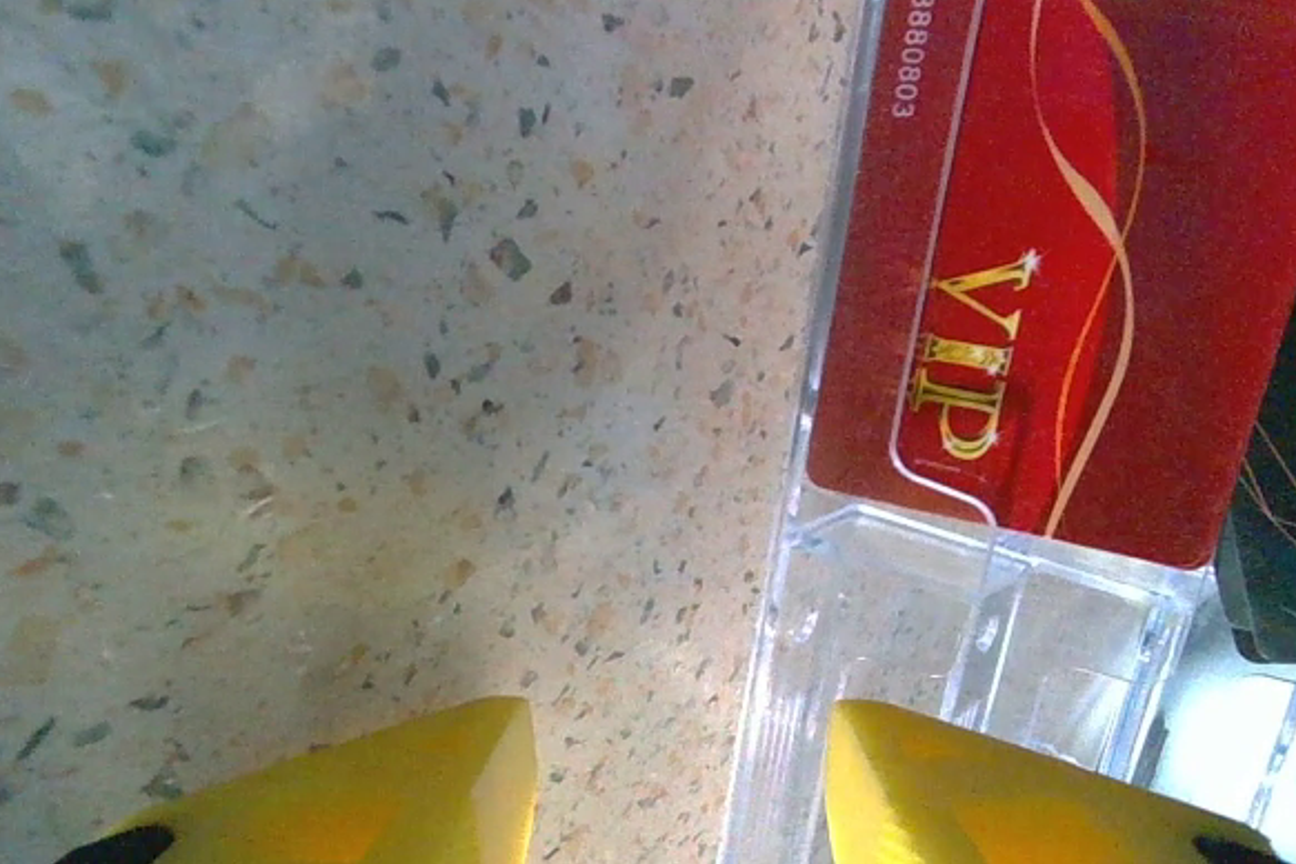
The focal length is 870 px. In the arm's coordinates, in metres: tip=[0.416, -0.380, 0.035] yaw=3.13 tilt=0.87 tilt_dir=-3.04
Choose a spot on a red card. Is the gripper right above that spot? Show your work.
Red card: pixel (1112, 225)
Going straight down, the gripper lands at: (558, 666)
Gap right in the picture ≈ 0.044 m
Gap up in the picture ≈ 0.052 m
Picture right, in the arm's axes = (cos(yaw), sin(yaw)) = (cos(3.13), sin(3.13)) = (-1.000, 0.012)
Picture up, in the arm's axes = (-sin(yaw), cos(yaw)) = (-0.012, -1.000)
Move = gap right × picture right + gap up × picture up = 0.044 × (-1.000, 0.012) + 0.052 × (-0.012, -1.000) = (-0.045, -0.051) m
Goal = tip + move = (0.416, -0.380) + (-0.045, -0.051) = (0.371, -0.431) m
Length of the move = √((-0.045)² + (-0.051)²) = 0.068 m
Lined up (within 0.02 m)? 0.068 ≥ 0.02, so no
